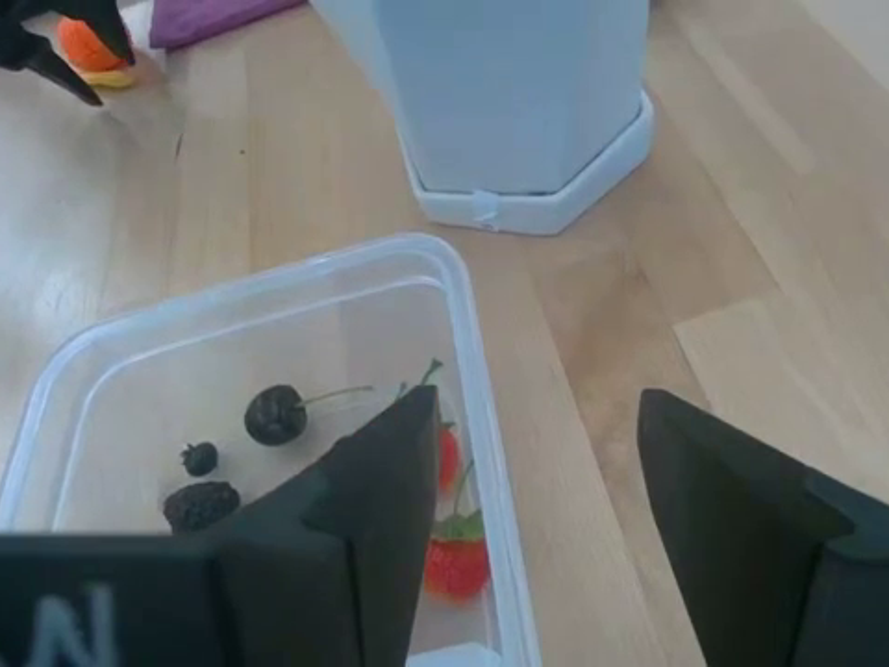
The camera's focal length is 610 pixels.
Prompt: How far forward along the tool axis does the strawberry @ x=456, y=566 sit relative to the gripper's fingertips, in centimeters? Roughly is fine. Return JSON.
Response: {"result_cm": 7}

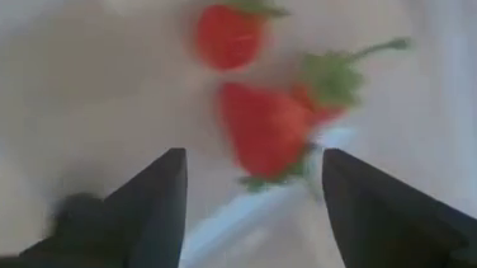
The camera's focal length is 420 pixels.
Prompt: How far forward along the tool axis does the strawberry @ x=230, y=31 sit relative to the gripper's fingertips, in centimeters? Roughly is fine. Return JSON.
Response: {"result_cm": 5}

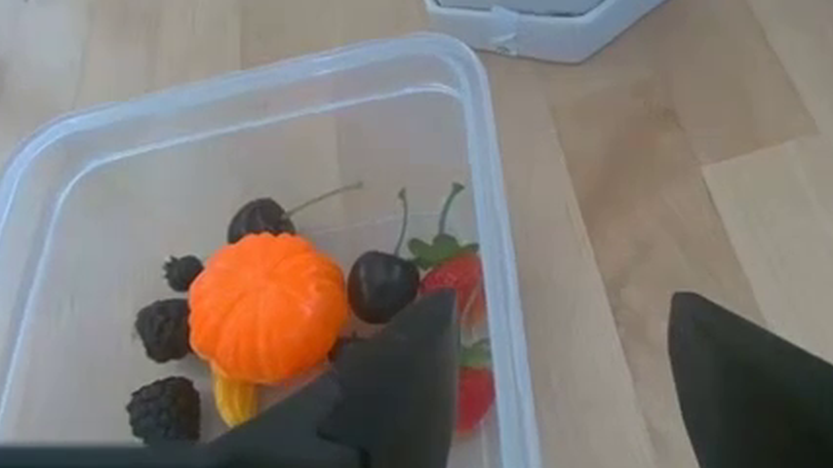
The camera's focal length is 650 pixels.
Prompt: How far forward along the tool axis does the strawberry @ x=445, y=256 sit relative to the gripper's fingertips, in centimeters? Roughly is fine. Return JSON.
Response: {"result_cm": 11}

